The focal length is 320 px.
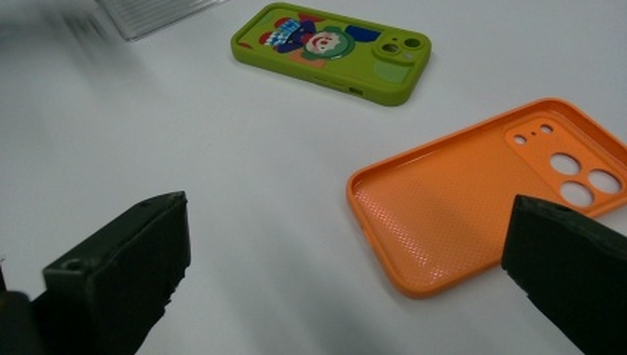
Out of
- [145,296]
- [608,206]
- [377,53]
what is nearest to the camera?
[145,296]

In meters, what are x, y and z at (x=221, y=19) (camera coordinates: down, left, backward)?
(-0.150, 0.088, -0.305)

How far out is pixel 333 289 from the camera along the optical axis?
158mm

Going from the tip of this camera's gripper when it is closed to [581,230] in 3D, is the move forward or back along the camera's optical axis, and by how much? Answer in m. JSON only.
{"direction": "back", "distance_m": 0.044}

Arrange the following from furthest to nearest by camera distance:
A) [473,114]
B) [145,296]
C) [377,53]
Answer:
[377,53]
[473,114]
[145,296]

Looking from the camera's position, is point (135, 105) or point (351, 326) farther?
point (135, 105)

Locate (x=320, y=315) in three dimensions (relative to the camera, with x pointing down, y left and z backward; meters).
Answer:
(0.066, -0.003, -0.152)

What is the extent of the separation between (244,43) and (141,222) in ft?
0.738

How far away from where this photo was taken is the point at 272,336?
0.487 feet

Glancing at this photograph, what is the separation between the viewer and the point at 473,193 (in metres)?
0.180

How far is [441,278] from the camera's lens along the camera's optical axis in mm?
155

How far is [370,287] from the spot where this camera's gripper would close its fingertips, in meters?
0.068

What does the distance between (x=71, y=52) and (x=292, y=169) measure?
0.252 meters

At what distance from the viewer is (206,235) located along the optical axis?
0.180 meters

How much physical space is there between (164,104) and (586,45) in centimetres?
32.8

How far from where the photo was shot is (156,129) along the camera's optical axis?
229 millimetres

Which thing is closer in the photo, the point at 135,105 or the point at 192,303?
the point at 192,303

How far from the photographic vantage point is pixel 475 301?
15.0 cm

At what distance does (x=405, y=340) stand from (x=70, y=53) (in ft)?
1.164

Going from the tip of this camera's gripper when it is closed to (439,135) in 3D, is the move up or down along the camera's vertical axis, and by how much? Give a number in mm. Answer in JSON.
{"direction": "up", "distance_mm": 34}

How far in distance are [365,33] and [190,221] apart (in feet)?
0.639

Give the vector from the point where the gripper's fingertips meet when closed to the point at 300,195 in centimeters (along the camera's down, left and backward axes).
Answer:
(0.4, 1.6, -7.7)

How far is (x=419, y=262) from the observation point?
161 mm

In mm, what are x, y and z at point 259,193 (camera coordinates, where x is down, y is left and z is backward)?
(9, 32, -193)

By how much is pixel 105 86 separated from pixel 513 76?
0.318 metres

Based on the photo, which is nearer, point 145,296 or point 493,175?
point 145,296

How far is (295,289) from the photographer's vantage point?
160 mm
